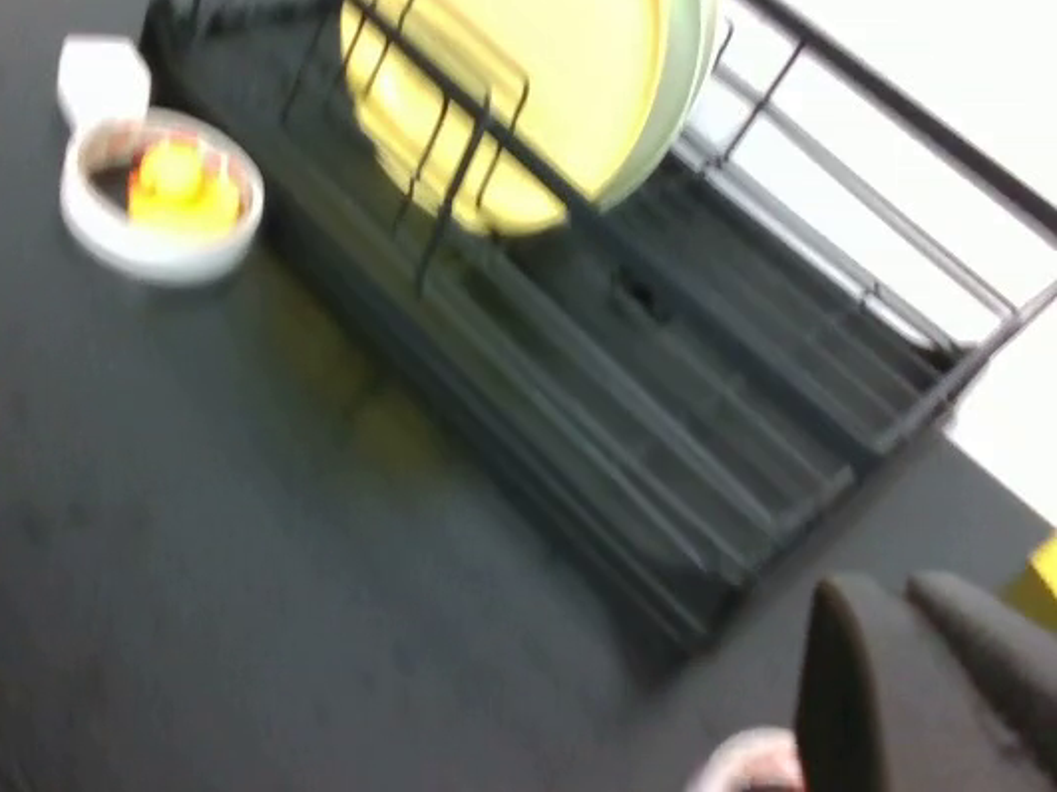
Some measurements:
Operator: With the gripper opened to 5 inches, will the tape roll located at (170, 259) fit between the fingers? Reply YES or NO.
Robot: YES.
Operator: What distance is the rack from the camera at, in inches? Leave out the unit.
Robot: 24.1
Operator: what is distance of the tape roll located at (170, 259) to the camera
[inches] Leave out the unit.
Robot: 21.2
